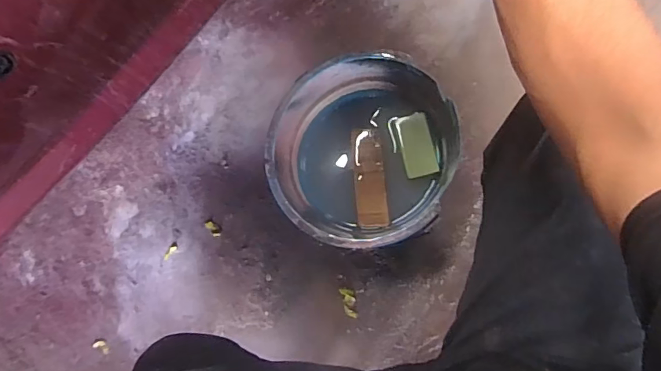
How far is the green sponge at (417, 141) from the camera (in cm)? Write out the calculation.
Edge pixels: (408, 115), (425, 175)
True span ~ 9.8 cm
Span in the image = sqrt((425 - 408)**2 + (175 - 115)**2) = 62 px
Focal length ~ 450 px
Depth = focal length * true span / span in the image = 450 * 9.8 / 62 = 71.1 cm
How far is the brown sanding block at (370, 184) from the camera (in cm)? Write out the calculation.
Edge pixels: (364, 129), (374, 228)
True span ~ 16.2 cm
Span in the image = sqrt((374 - 364)**2 + (228 - 129)**2) = 100 px
Depth = focal length * true span / span in the image = 450 * 16.2 / 100 = 72.9 cm
